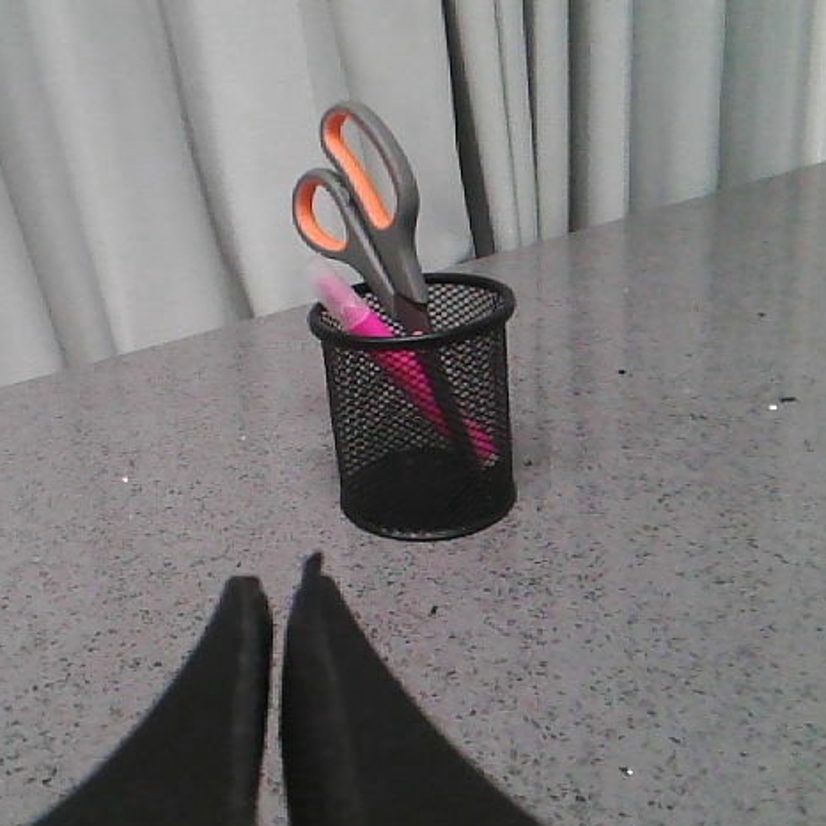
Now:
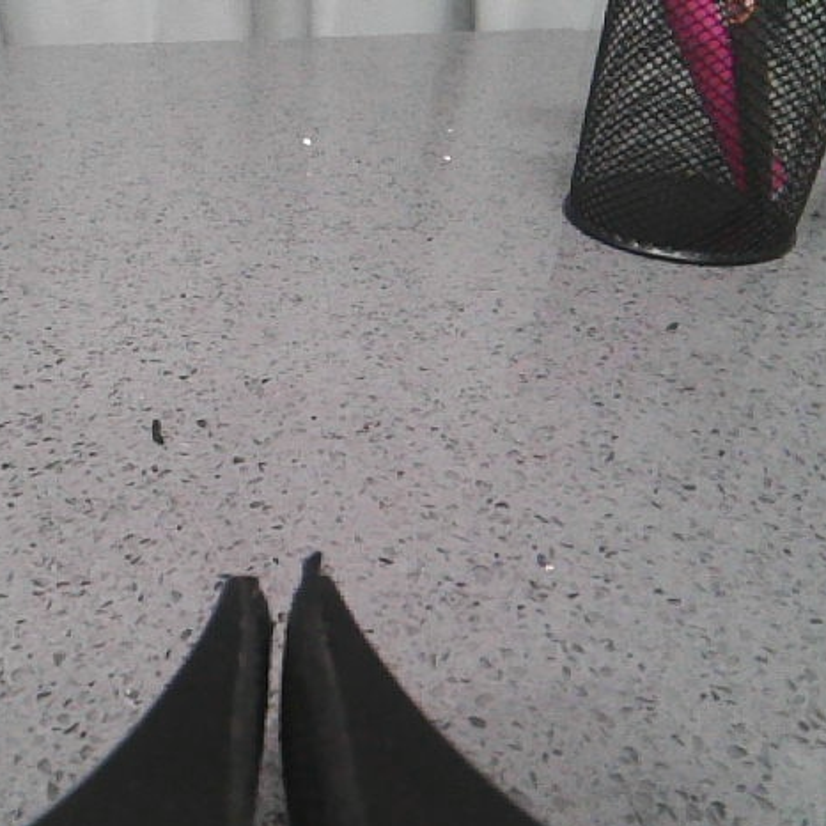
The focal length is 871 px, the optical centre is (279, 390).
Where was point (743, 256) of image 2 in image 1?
[477, 522]
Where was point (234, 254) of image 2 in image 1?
[75, 626]
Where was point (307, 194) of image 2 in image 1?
[131, 539]
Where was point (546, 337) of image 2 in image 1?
hidden
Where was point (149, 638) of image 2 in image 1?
out of view
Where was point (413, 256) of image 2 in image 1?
hidden
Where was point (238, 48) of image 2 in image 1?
[53, 383]
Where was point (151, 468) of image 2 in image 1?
out of view
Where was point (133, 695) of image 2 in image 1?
out of view
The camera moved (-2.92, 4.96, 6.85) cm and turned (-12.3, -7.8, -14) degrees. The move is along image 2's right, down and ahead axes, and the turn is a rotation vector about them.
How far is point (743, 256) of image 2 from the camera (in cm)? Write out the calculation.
In image 1: (477, 522)
Lens distortion: small
With the camera's turn undone = (477, 522) rotated by (12.3, 7.8, 14) degrees = (585, 397)
Shift in x = 585 - 743 = -158 px
Pixels from centre = 585 - 279 = 306 px
Depth = (focal length * move right - pixels from centre * move ahead) / shift = (871 * (-2.92) - 306 * 6.85) / (-158) = (-2543.32 - 2096.1) / (-158) = -4639.42 / (-158) = 29.4 cm
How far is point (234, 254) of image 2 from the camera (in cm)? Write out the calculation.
In image 1: (75, 626)
Lens distortion: small
With the camera's turn undone = (75, 626) rotated by (12.3, 7.8, 14) degrees = (174, 393)
Shift in y = 393 - 254 = 139 px
Pixels from centre = 393 - 390 = 3 px
Depth = (focal length * move down - pixels from centre * move ahead) / shift = (871 * 4.96 - 3 * 6.85) / 139 = (4320.16 - 20.55) / 139 = 4299.61 / 139 = 30.9 cm
